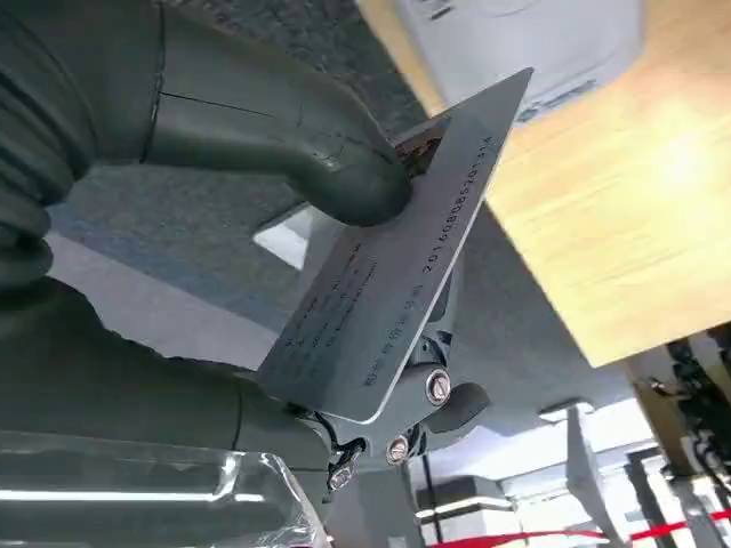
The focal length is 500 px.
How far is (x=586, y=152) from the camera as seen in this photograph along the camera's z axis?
0.285 meters

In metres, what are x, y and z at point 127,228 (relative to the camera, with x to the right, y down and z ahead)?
(-0.625, -0.119, 1.325)

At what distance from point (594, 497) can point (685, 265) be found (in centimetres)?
313.1

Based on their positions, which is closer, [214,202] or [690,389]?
[214,202]

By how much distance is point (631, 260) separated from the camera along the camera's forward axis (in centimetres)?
39.2

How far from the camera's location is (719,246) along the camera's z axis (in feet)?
1.287

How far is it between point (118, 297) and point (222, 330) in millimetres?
386

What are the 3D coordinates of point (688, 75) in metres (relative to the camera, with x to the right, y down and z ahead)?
(0.168, -0.103, 0.248)

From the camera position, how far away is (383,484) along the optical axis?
100.7 centimetres

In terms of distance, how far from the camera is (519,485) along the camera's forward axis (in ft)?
17.434

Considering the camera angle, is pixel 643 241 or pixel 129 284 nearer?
pixel 643 241

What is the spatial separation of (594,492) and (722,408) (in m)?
1.699

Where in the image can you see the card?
[392,263]

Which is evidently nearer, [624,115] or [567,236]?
[624,115]

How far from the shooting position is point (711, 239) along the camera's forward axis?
0.382 metres

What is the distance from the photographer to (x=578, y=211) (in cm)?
32.9

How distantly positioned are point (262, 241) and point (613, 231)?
1.155 m

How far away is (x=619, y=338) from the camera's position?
52.3 cm
